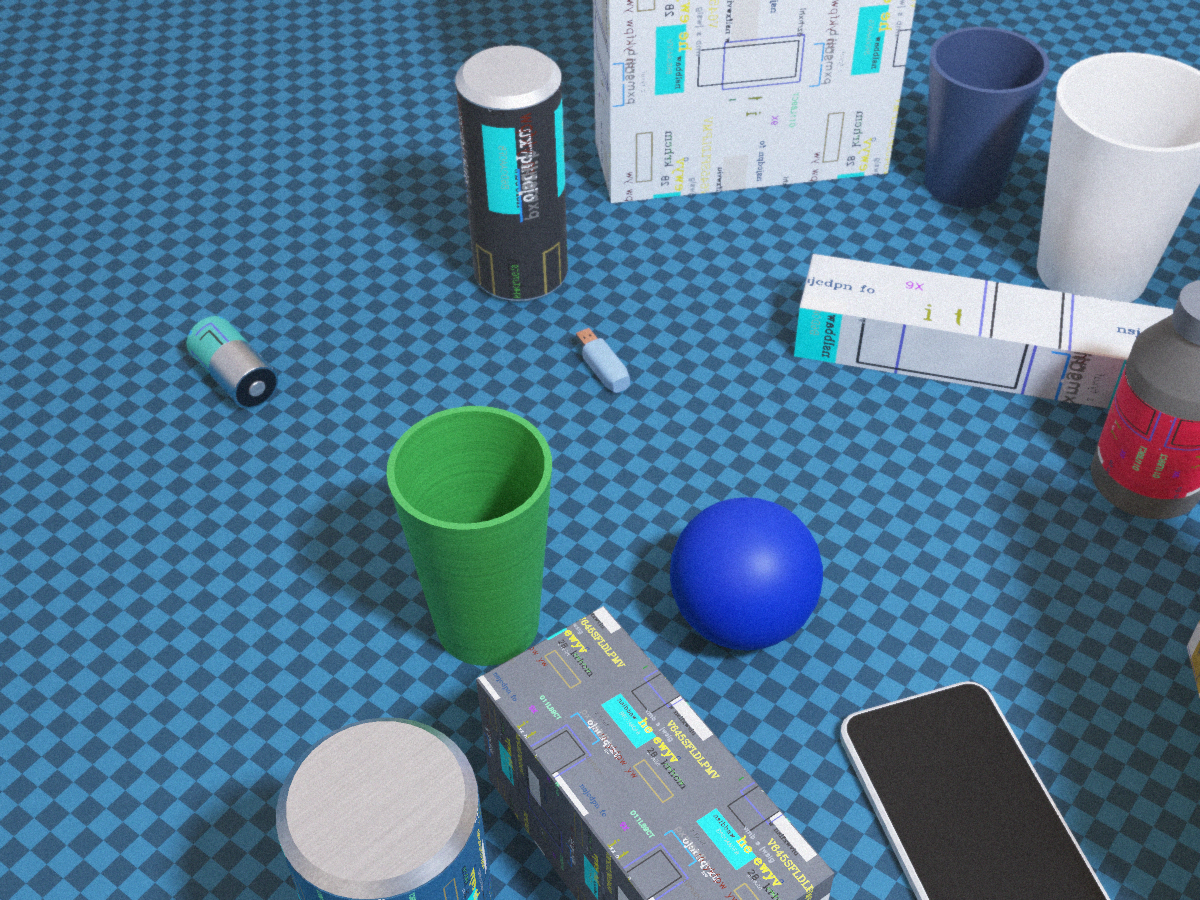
If you measured straight from point [1195, 445] to the cup seen at [979, 117] with a ruler, what would you get? No need to be exact.
Answer: 240 millimetres
From this vantage point, how far off is point [27, 375]? No need to be exact.
Answer: 790 millimetres
Camera-to-cup seen at [979, 117] range? No need to be exact.
Answer: 820 millimetres
How far would I have to move to get from point [27, 375] to the can seen at [514, 170] in a straight line? No need to be exact.
Answer: 283 millimetres
Calculate the distance from point [966, 801] to the battery seen at [232, 362]. No need to be exact.
Answer: 416 millimetres
Please determine how far apart point [266, 324] and point [1131, 459] are. No need to be exact.
Answer: 455 millimetres
